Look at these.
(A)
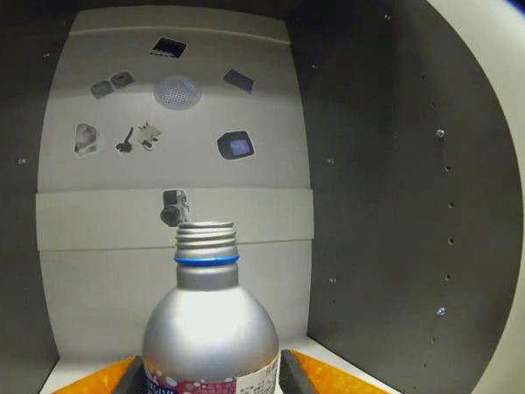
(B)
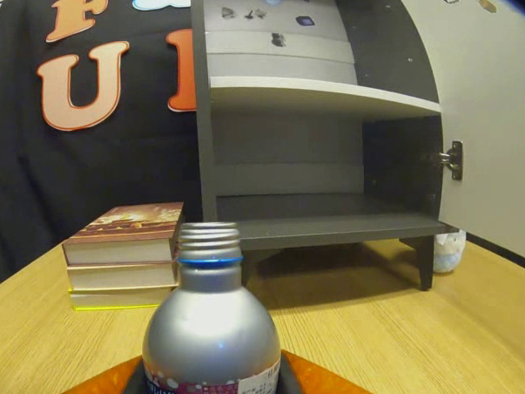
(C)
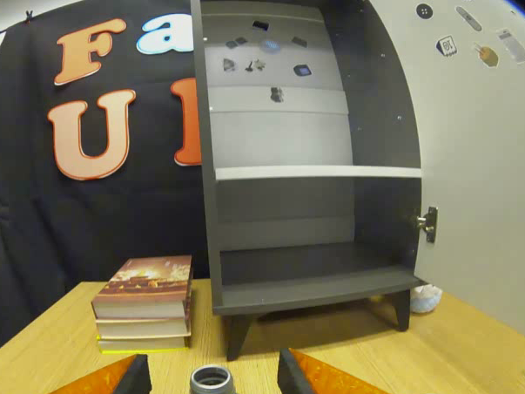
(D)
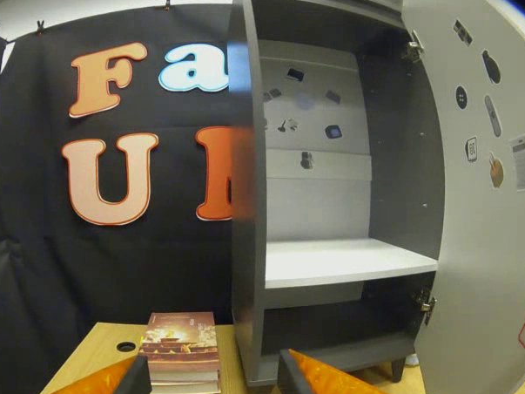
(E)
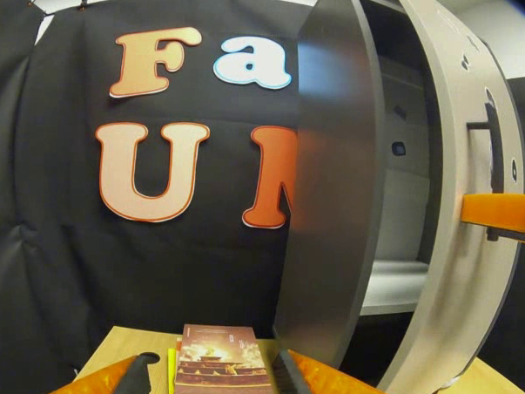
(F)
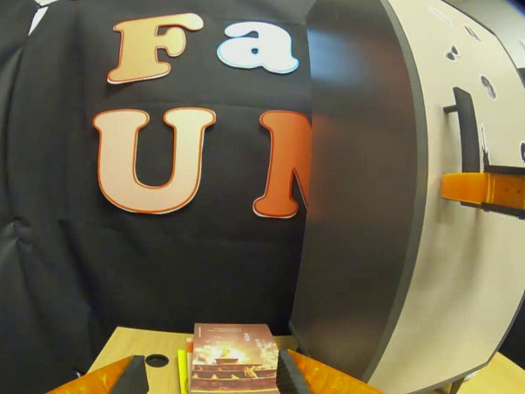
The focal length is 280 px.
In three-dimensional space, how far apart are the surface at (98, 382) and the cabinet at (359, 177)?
39.0 cm

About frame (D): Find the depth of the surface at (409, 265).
44.4 cm

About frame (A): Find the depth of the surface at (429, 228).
21.0 cm

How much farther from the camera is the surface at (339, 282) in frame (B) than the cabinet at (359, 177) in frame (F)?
6.4 cm

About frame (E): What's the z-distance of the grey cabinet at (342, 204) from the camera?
38.7 cm

